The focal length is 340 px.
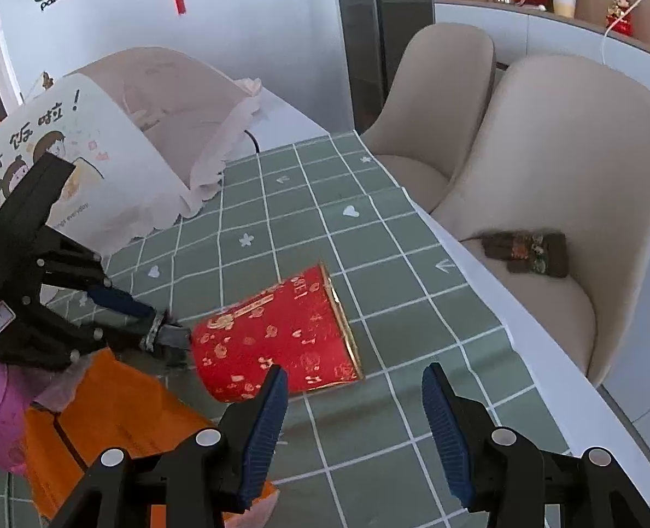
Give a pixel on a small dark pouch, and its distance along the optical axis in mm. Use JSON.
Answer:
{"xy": [526, 252], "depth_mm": 658}

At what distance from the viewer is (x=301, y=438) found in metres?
0.17

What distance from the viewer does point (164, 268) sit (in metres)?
0.31

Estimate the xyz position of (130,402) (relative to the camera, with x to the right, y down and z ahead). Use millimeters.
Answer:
(-117, 78, 164)

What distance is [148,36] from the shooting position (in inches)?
50.41

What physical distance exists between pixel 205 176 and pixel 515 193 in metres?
0.62

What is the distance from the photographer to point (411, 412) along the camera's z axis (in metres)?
0.17

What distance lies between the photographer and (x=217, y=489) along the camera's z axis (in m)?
0.06

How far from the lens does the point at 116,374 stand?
17.3 cm

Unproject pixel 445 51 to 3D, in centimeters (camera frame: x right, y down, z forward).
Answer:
(30.6, -58.2, 73.6)

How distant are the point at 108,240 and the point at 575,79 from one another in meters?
0.80

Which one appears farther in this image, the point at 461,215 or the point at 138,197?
the point at 461,215

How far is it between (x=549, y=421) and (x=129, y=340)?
0.29m

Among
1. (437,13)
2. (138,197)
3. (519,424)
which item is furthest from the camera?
(437,13)

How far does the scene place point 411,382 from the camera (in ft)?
0.62

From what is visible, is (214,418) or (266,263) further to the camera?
(266,263)

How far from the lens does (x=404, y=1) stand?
1032 millimetres

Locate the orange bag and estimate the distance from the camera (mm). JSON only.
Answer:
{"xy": [107, 430], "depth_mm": 146}

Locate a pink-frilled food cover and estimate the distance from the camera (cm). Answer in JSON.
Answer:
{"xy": [134, 140], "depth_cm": 34.7}

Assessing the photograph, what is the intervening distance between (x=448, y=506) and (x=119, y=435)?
0.601 ft
